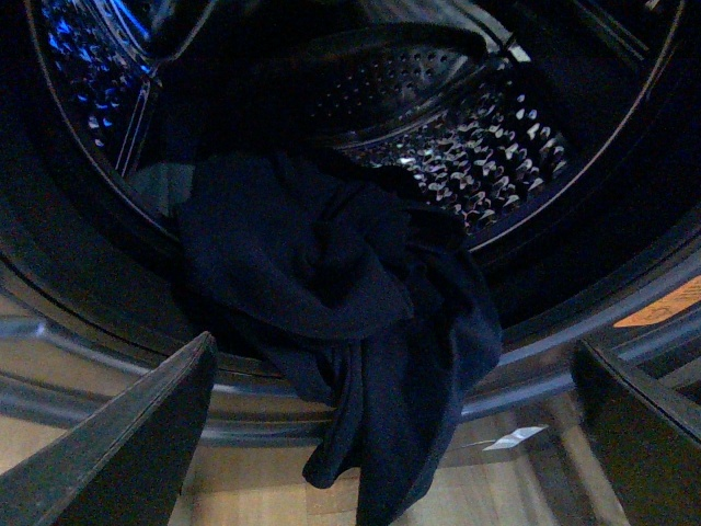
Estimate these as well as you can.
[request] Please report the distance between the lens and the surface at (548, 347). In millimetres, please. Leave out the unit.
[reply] 303
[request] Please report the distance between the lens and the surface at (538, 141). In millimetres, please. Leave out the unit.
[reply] 513
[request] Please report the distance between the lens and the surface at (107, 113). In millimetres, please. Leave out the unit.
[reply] 434
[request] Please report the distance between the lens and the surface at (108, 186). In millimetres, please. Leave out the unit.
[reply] 288
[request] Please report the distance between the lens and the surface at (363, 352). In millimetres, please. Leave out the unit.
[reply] 281
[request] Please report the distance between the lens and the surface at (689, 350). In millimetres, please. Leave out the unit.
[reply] 331
